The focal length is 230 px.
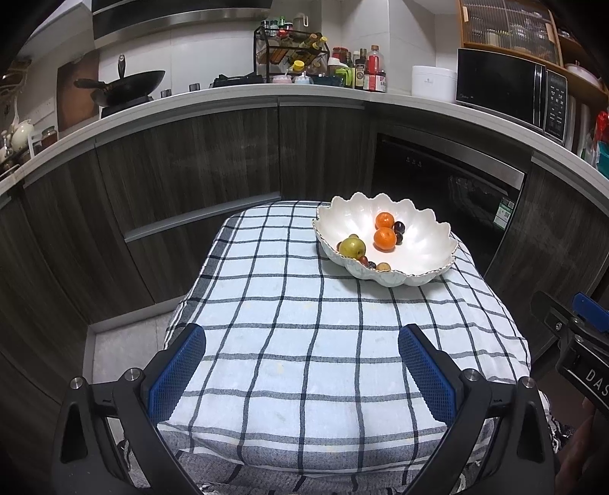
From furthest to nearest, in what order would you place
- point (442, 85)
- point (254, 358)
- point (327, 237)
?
point (442, 85) → point (327, 237) → point (254, 358)

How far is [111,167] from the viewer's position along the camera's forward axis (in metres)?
0.480

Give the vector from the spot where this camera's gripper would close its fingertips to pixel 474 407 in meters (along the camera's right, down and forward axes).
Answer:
(0.054, 0.011, -0.084)

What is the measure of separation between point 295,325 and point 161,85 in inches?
48.37

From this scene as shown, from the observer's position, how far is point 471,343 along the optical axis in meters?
0.269

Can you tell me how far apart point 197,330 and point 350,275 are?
13.24 inches

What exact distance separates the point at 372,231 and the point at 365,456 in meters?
0.438

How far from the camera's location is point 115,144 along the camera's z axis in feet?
1.482

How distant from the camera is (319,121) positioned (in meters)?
0.717

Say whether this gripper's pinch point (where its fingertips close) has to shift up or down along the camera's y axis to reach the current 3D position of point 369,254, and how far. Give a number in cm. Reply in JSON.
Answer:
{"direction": "up", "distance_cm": 4.5}

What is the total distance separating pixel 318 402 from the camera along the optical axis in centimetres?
22.8

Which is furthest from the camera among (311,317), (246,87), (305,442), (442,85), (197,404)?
(442,85)

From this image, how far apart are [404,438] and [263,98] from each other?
83.9 cm

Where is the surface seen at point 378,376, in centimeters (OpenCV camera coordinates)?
(9.5, 14.4, 25.2)

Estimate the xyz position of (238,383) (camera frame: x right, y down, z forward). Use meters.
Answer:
(-0.076, 0.148, 0.245)

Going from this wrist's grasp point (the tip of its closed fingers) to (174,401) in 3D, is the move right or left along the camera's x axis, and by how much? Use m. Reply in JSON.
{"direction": "left", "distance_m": 0.049}

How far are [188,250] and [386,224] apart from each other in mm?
658

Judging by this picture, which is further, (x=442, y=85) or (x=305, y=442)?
(x=442, y=85)

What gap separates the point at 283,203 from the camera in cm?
62.3

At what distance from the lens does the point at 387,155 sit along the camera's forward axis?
2.617 ft

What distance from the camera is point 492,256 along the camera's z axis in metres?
0.521

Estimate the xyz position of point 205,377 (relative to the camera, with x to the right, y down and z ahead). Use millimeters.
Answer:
(-119, 146, 247)

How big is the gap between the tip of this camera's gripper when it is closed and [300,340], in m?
0.184

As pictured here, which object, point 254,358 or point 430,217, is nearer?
point 254,358

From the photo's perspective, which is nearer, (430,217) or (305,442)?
(305,442)

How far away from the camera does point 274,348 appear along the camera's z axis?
0.288 m

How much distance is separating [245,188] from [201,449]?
2.411 ft
